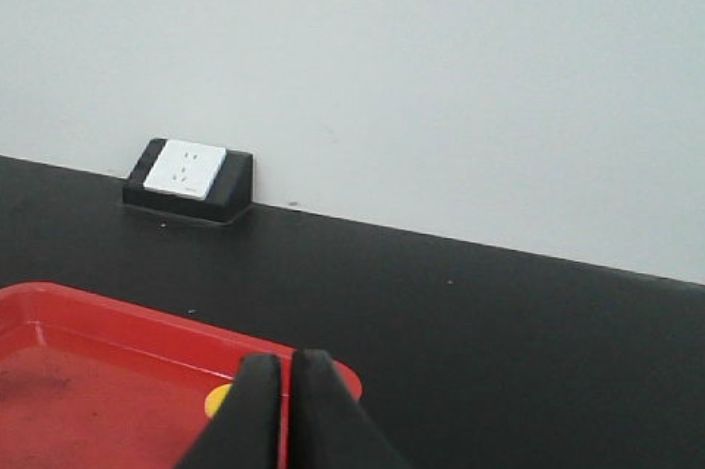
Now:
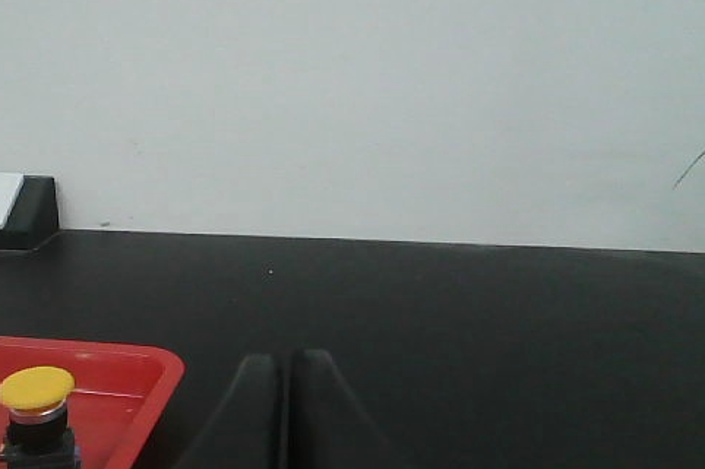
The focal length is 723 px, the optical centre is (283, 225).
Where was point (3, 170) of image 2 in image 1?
[209, 142]
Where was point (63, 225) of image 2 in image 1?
[255, 200]
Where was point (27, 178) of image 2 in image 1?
[229, 153]
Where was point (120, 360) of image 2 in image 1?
hidden
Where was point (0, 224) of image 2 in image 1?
[202, 195]
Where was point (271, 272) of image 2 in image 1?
[450, 282]
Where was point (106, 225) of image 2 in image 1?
[293, 205]
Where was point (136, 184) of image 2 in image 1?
[328, 170]
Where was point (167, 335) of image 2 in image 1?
[345, 339]
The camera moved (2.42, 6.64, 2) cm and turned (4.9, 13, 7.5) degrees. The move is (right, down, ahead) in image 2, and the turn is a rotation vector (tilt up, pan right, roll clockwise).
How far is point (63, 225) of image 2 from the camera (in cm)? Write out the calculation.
In image 1: (255, 200)
Lens distortion: small
Corrected for the turn = (255, 200) rotated by (-4.9, -13, -7.5) degrees = (88, 277)
Disparity in y = 277 - 225 = 52 px
Pixels from centre = 277 - 225 = 52 px
Depth = (focal length * move down - pixels from centre * move ahead) / disparity = (723 * 6.64 - 52 * 2) / 52 = (4800.72 - 104) / 52 = 4696.72 / 52 = 90.3 cm
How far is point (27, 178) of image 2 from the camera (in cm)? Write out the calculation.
In image 1: (229, 153)
Lens distortion: small
Corrected for the turn = (229, 153) rotated by (-4.9, -13, -7.5) degrees = (54, 232)
Disparity in y = 232 - 178 = 54 px
Pixels from centre = 232 - 225 = 7 px
Depth = (focal length * move down - pixels from centre * move ahead) / disparity = (723 * 6.64 - 7 * 2) / 54 = (4800.72 - 14) / 54 = 4786.72 / 54 = 88.6 cm
